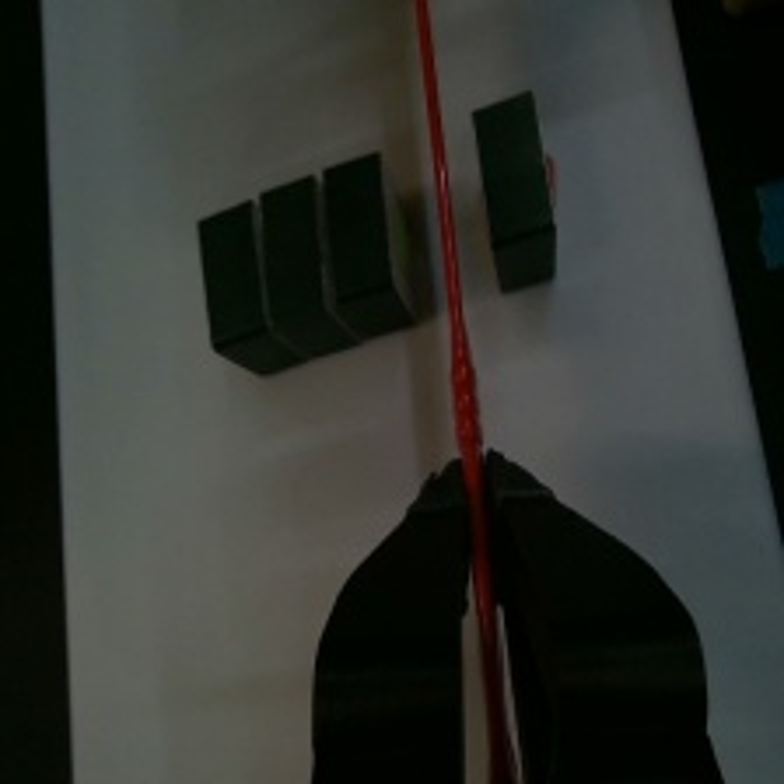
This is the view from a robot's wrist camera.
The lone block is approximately 1.8 cm in width.
